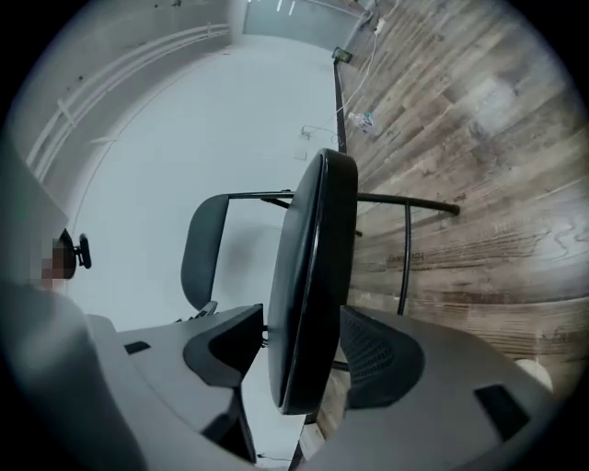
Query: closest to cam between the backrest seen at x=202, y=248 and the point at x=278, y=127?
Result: the backrest seen at x=202, y=248
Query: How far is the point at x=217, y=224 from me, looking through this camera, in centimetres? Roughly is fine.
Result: 49 cm
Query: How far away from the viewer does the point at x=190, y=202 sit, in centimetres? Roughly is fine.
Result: 65 cm
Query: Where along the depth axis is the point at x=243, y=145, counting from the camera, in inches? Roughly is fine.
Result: 30 in
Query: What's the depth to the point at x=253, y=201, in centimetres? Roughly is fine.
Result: 73 cm
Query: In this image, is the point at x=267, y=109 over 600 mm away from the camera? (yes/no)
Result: yes
